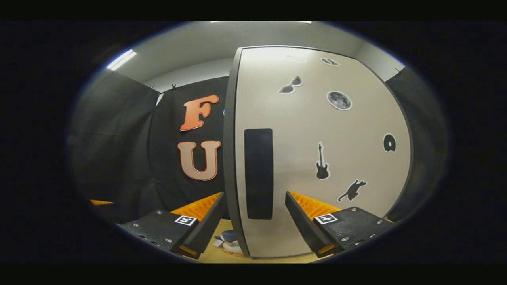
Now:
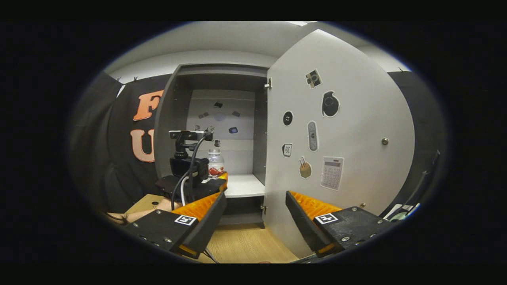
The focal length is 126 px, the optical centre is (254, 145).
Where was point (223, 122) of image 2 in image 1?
hidden
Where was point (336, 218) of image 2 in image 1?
on the gripper
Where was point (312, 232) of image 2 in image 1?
on the gripper
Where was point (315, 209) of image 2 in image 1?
on the gripper
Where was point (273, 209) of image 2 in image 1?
hidden
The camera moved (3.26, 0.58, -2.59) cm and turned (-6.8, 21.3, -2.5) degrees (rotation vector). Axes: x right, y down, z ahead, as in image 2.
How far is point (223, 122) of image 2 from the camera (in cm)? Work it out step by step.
Same point in image 1: hidden, so can't triangulate
Estimated depth ≈ 72.2 cm
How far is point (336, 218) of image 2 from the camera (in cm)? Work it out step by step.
Same point in image 1: it moves with the camera, so can't triangulate
Estimated depth ≈ 6.4 cm
